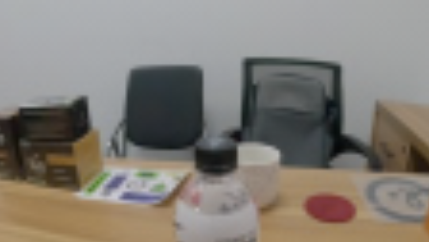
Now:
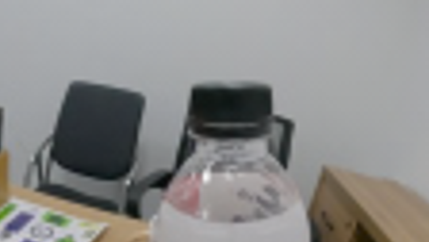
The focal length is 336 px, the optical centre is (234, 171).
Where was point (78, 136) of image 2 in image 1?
[147, 115]
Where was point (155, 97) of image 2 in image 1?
[210, 68]
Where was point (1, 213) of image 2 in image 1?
[99, 179]
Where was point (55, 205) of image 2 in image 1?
[143, 165]
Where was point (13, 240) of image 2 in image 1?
[114, 194]
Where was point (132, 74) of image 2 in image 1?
[184, 50]
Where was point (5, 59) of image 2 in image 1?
[61, 63]
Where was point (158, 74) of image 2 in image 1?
[209, 45]
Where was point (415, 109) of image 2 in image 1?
out of view
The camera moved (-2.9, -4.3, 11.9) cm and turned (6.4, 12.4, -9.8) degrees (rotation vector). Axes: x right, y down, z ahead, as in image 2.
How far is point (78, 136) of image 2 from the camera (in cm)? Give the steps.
In image 1: (147, 115)
Lens distortion: too large to triangulate
Depth ≈ 132.2 cm
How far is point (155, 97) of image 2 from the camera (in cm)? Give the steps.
In image 1: (210, 68)
Lens distortion: small
With the camera's turn undone = (210, 68) rotated by (-6.4, -12.4, 9.8) degrees = (152, 96)
Shift in x = 152 - 155 = -3 px, too small to triangulate
Depth ≈ 158.1 cm
